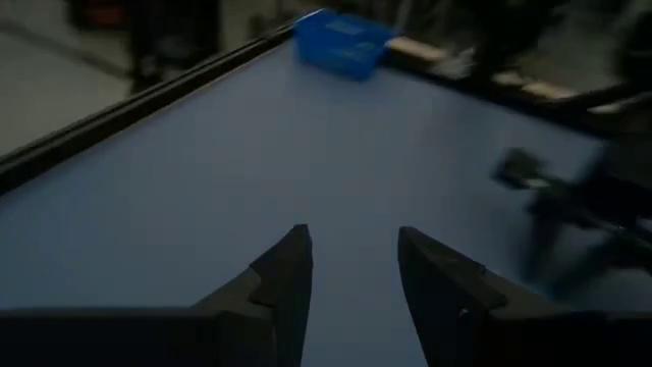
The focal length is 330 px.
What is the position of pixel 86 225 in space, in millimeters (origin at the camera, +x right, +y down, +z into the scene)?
(-196, 31, 264)

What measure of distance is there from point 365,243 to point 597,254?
0.637 ft

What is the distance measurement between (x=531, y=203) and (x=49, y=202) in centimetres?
43.4

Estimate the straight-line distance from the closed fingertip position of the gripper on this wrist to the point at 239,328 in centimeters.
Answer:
7.0

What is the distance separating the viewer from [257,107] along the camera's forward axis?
1.406 ft

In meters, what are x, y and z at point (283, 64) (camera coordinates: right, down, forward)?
(-0.073, -0.199, 0.537)

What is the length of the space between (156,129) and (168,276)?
0.632 feet

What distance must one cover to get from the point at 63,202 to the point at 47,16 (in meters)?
3.02

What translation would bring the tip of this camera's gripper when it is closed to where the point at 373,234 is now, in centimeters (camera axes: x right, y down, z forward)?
(3.1, 2.5, 19.5)

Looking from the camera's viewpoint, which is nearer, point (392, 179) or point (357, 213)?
point (357, 213)

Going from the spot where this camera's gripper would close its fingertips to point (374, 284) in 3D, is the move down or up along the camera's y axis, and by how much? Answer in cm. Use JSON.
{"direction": "down", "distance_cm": 6.0}

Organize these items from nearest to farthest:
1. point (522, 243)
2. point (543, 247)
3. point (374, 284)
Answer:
1. point (374, 284)
2. point (543, 247)
3. point (522, 243)

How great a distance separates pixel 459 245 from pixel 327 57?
37.1 centimetres

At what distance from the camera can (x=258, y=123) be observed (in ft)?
1.32

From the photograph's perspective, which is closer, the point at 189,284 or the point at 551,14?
the point at 189,284

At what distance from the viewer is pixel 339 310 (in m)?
0.25

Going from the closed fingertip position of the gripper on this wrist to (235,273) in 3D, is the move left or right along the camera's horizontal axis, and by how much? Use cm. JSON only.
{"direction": "left", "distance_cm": 8.2}

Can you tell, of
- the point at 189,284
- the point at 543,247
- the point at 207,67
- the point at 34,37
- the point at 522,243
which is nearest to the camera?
the point at 189,284

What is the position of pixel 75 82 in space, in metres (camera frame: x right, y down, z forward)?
(-1.425, -0.591, 1.842)

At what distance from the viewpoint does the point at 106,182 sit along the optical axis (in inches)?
11.80

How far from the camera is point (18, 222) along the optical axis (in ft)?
0.84

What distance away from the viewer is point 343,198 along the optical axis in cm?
33.3

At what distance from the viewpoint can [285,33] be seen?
1.966ft

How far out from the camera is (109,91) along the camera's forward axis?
182.6cm

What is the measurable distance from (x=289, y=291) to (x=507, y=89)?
61.9 cm

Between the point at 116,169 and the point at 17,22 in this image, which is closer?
the point at 116,169

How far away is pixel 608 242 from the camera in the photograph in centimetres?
27.0
